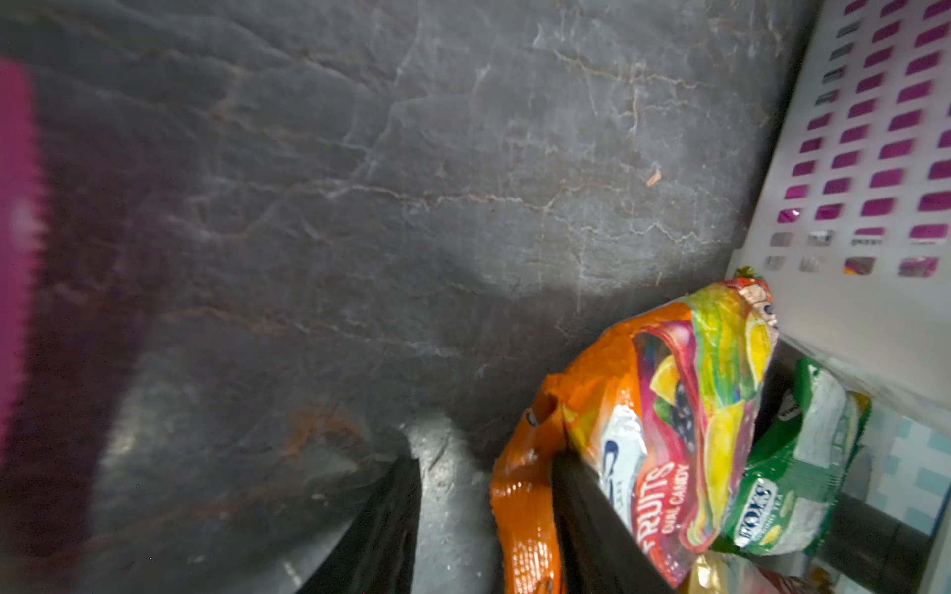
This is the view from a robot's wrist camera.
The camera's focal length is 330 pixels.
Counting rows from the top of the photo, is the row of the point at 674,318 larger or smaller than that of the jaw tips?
smaller
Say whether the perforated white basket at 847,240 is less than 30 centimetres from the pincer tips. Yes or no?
yes
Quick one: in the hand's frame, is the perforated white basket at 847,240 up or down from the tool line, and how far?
up by 4.7 centimetres
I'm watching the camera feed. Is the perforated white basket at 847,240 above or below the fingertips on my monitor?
above
